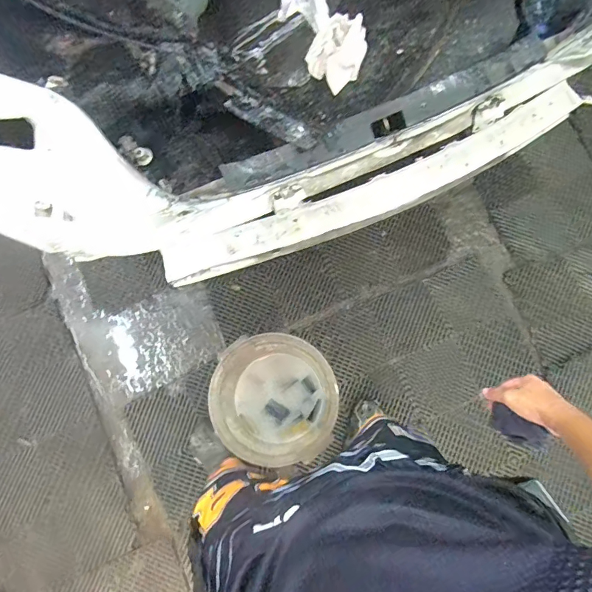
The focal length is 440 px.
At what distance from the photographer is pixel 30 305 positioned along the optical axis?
135.2 centimetres

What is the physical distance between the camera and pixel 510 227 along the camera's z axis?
138.1 cm

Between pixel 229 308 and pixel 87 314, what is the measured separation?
435 millimetres

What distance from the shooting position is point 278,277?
1.352 m

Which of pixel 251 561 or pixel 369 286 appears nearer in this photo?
pixel 251 561

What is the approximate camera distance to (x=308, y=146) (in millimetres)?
755

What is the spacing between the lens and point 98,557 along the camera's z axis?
3.934 feet

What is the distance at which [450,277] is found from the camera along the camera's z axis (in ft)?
4.482

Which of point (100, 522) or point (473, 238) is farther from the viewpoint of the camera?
point (473, 238)

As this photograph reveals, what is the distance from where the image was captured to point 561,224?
1363 millimetres

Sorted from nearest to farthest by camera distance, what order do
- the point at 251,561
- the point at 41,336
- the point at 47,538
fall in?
the point at 251,561 → the point at 47,538 → the point at 41,336

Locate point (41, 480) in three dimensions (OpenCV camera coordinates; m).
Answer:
(-0.727, 0.529, 1.243)

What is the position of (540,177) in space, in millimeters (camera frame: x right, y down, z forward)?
(772, -372, 1390)

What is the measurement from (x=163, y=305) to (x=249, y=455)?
0.563 metres

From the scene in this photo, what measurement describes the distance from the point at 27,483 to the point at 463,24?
1.539 meters

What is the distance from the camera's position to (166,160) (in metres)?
0.882

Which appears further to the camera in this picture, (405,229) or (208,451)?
(405,229)

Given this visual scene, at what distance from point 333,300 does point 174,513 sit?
77.3 centimetres

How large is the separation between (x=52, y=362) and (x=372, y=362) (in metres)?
0.979

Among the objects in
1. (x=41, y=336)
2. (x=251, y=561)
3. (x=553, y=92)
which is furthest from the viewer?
(x=41, y=336)

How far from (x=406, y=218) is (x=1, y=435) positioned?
4.532ft

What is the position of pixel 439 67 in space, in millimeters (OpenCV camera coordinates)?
(261, -416, 802)

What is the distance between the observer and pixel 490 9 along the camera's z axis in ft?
2.567
